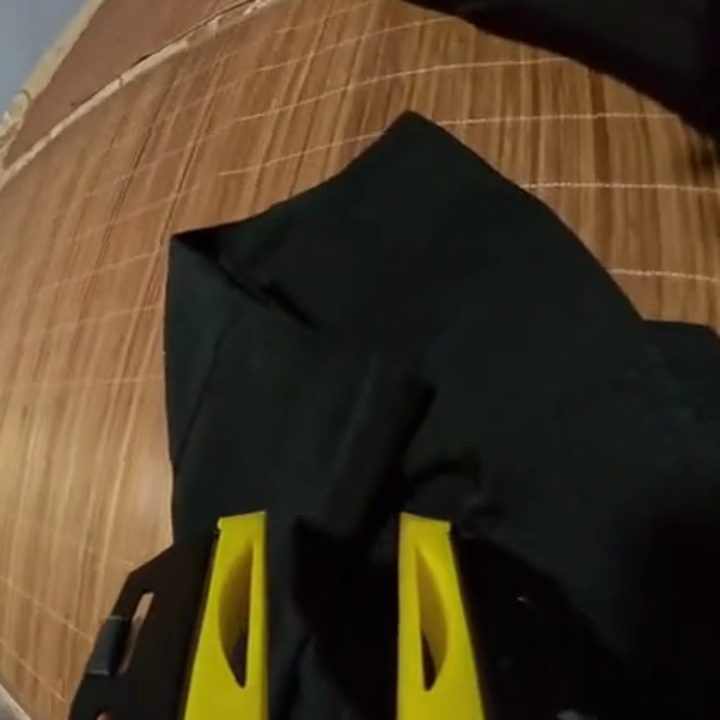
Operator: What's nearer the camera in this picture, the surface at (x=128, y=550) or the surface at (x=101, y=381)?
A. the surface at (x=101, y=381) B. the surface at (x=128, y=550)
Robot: B
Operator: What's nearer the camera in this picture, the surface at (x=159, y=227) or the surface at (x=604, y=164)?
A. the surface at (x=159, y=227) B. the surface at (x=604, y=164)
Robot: B
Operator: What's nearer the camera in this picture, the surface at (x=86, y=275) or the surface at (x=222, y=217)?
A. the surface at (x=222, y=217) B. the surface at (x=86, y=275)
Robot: A
